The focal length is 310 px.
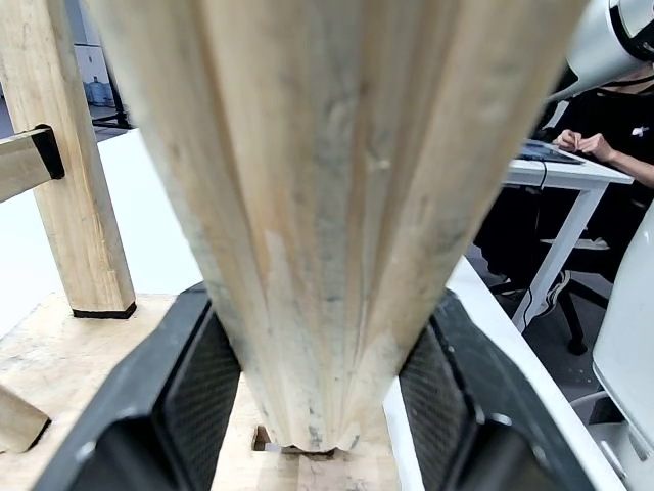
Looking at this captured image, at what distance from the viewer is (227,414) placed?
0.074m

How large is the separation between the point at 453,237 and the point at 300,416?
0.235 ft

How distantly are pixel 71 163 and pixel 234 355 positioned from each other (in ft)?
0.569

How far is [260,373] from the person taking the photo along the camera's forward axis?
78mm

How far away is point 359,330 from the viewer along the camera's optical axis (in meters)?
0.062

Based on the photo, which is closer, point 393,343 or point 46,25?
point 393,343

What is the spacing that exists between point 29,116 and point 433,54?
0.703ft

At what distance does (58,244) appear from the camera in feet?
0.645

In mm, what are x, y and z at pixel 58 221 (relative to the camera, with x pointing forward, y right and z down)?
(190, -164, -25)

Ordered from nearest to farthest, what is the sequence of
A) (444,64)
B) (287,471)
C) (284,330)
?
(444,64) < (284,330) < (287,471)

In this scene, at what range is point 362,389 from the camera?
8.0 centimetres

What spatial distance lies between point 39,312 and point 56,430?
11.0 cm

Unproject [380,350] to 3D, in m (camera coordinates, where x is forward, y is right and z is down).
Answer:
(0.068, 0.012, 0.020)

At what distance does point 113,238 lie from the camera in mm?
206

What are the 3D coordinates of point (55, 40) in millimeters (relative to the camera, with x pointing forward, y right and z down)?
(143, -129, -105)

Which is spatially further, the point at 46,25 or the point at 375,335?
the point at 46,25

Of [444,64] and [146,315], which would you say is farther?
[146,315]

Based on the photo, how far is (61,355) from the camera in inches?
7.47

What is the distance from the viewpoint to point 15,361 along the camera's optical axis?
0.613 ft

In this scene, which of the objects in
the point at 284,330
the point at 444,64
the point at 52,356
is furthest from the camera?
the point at 52,356

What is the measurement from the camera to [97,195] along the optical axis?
0.189 m

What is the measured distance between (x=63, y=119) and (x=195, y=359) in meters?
0.177
